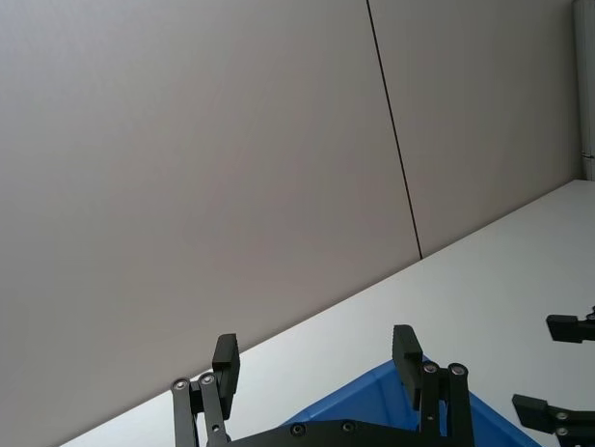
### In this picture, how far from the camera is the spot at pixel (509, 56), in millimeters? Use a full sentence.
Measured from the camera, the spot at pixel (509, 56) is 669 mm away.

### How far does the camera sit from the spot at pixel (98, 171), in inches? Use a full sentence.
The spot at pixel (98, 171) is at a depth of 18.2 in.

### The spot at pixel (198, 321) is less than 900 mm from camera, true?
yep

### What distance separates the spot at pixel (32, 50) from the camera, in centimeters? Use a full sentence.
Looking through the camera, the spot at pixel (32, 50) is about 41.4 cm away.

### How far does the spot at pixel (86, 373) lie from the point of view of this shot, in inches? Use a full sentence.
The estimated depth of the spot at pixel (86, 373) from the camera is 19.6 in.

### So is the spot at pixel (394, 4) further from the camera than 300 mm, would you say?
yep

